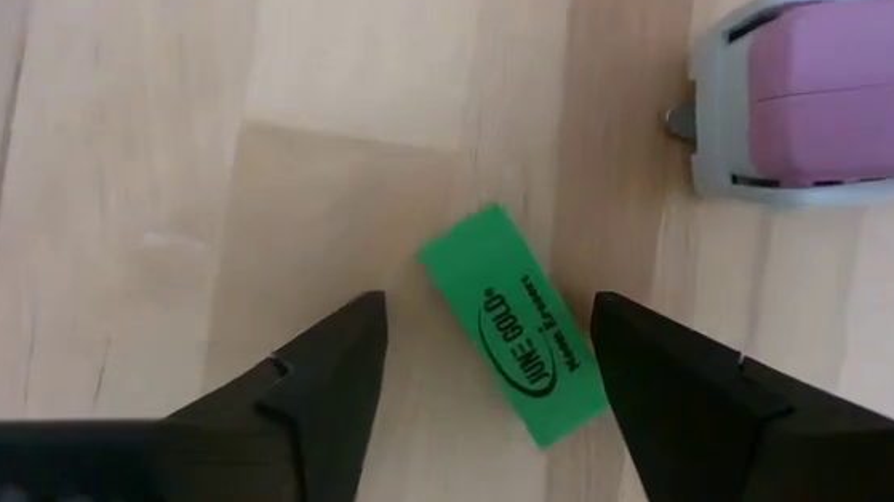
- Which would a vertical shutter slit moving right-to-left across the frame expose last, the green eraser or the pink stapler?
= the green eraser
- If you subtract the horizontal image position of the pink stapler from that of the green eraser, measured from the left edge, is the result positive?
= no
- If this were one lens of a stereo pair, which would show the larger disparity between left and right images: the green eraser or the pink stapler?
= the pink stapler
- If each object's y is its pixel distance from the top edge of the image, which is farther from zero, the green eraser or the pink stapler?
= the green eraser
- Starting at the camera, which would the arm touch after the shorter straight move, the green eraser or the pink stapler?
= the pink stapler
- If y coordinates were measured upward from the bottom edge of the photo, which of the pink stapler or the green eraser would have the larger y?
= the pink stapler
